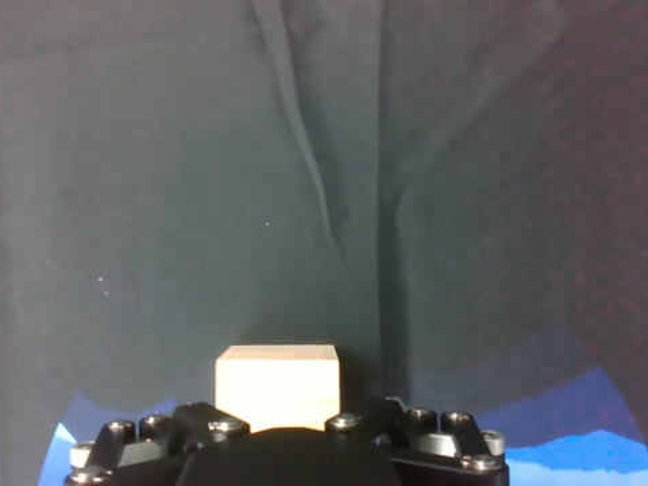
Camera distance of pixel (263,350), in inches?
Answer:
13.7 inches
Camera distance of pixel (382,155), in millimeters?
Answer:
369 millimeters
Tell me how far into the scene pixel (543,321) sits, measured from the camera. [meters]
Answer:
0.365 meters
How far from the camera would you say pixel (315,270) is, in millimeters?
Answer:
364 millimeters
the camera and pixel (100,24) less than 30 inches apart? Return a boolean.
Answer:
True
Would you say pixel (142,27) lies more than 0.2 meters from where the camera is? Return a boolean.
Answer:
True
